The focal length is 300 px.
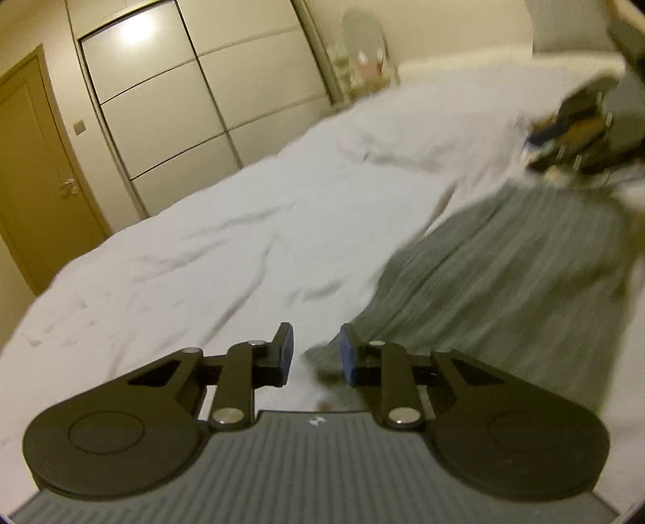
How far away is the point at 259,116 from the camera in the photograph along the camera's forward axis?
198.4 cm

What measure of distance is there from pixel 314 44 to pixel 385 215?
239.1 cm

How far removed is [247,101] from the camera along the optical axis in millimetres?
1906

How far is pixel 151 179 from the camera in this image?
5.716 ft

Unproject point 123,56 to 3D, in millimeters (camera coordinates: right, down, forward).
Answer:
(-1323, -1357, 1328)

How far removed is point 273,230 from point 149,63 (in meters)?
1.927

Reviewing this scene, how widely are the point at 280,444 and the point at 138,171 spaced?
2107 millimetres

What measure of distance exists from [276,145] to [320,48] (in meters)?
0.970

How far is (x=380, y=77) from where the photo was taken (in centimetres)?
182.2

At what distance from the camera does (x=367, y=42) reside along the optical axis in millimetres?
1716

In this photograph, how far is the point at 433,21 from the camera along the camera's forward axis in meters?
1.200

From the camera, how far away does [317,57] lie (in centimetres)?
208.1

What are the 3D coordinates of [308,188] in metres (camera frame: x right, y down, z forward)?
(-0.024, -0.140, 0.600)

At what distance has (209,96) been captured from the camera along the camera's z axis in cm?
175.5

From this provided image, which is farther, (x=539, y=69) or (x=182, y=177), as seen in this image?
(x=182, y=177)

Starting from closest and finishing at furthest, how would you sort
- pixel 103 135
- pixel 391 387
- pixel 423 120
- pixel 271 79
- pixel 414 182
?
pixel 391 387 → pixel 414 182 → pixel 423 120 → pixel 103 135 → pixel 271 79

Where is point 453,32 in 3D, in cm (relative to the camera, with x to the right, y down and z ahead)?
(72.6, -121.8, 114.9)

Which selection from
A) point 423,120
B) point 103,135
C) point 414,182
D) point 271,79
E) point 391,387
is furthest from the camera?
point 271,79

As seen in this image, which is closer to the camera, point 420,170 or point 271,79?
point 420,170

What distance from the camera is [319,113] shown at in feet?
7.186

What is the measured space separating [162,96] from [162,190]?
665mm

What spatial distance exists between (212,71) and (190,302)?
79.00 inches

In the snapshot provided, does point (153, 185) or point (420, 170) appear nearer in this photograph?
point (420, 170)
